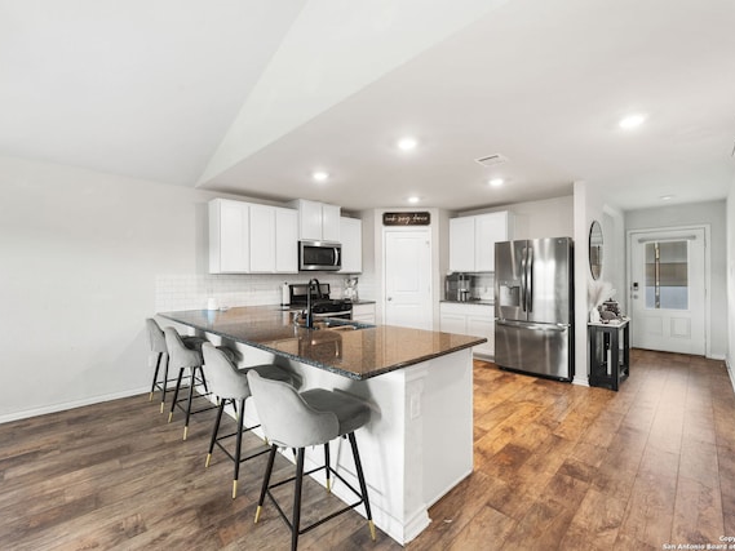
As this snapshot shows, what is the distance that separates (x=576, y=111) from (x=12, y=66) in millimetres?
3813

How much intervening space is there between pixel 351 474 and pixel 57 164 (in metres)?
3.85

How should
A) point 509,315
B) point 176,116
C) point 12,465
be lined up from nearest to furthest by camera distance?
point 12,465 → point 176,116 → point 509,315

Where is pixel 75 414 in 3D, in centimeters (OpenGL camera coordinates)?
(-274, -131, -326)

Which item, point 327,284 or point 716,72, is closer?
point 716,72

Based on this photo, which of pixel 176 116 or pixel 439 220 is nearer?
pixel 176 116

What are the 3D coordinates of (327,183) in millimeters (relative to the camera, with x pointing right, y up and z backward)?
(-467, 1057, -4065)

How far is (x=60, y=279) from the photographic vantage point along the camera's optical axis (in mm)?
3342

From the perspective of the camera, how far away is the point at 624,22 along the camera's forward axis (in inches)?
59.6

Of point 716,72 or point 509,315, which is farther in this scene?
point 509,315

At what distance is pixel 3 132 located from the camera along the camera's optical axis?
9.28ft

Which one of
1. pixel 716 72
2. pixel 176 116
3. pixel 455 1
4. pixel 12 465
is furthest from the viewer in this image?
pixel 176 116

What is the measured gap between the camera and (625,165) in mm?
3506

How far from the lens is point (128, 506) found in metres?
1.99

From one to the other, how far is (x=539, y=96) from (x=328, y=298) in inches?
154

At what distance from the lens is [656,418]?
3.17 metres

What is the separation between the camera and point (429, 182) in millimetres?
4079

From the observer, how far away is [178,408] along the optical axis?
11.2 feet

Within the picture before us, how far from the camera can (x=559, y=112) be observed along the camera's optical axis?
234 cm

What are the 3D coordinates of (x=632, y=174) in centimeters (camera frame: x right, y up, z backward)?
(281, 107, -382)

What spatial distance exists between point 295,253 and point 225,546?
3495mm

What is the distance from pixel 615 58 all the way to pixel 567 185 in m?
2.73

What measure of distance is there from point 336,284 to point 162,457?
3580 millimetres
